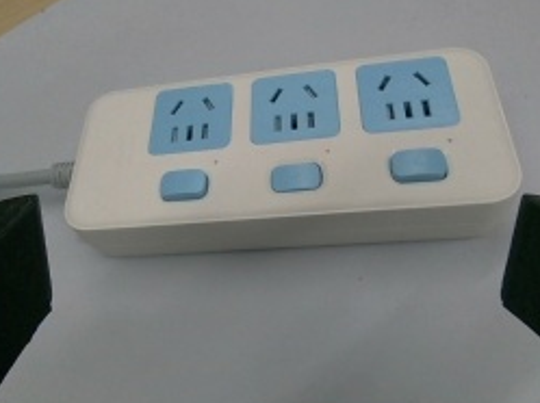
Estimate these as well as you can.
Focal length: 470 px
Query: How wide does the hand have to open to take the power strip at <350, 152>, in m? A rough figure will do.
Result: 0.07
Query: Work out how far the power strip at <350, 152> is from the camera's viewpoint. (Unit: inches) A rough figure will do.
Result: 7
